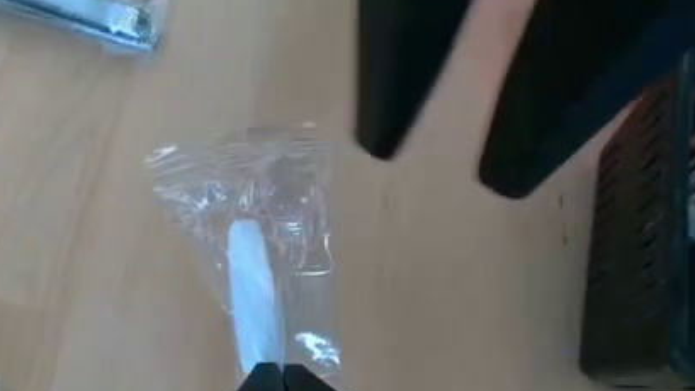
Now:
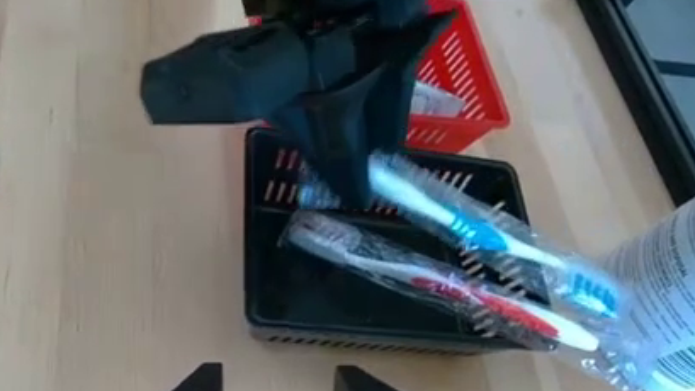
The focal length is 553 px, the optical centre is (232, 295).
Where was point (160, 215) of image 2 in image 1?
hidden
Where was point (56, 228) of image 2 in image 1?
[244, 125]
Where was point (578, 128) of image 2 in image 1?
out of view
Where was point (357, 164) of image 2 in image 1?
moved
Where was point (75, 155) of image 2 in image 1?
[282, 20]
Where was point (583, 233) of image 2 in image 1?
out of view
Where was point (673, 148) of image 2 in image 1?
out of view
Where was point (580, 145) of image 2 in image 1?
out of view
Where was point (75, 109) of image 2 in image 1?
out of view
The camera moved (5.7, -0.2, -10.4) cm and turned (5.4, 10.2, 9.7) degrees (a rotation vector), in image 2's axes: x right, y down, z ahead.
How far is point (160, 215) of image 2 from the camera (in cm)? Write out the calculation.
Same point in image 1: hidden, so can't triangulate
Depth ≈ 31.6 cm
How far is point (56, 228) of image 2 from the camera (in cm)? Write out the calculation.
Same point in image 1: (244, 125)
Lens distortion: small
Corrected for the turn = (244, 125) rotated by (-5.4, -10.2, -9.7) degrees = (122, 187)
Parallax in x = 122 - 56 = 66 px
Pixels from centre = 122 - 232 = -110 px
Depth = (focal length * move right - pixels from centre * move ahead) / parallax = (553 * 5.7 - (-110) * (-10.4)) / 66 = (3152.1 - 1144) / 66 = 2008.1 / 66 = 30.4 cm
